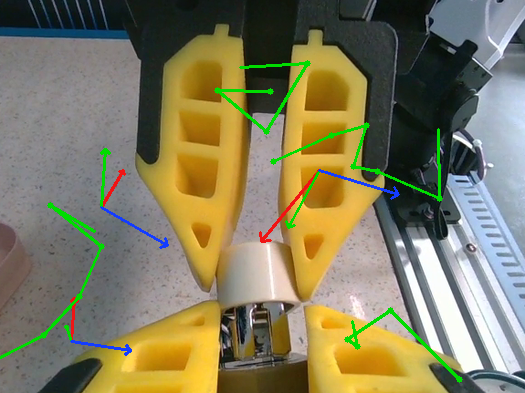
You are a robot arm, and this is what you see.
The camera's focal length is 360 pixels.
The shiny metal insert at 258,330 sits 87 millimetres from the camera.
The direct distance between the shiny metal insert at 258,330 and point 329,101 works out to 62 millimetres.
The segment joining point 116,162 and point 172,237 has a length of 125 millimetres.
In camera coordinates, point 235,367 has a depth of 81 millimetres.
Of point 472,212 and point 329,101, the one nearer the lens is point 329,101.
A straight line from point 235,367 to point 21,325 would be 284 millimetres long.
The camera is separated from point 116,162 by 402 millimetres.
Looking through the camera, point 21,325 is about 283 millimetres away.
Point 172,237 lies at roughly 345 millimetres from the camera.
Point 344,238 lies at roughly 88 millimetres from the camera.
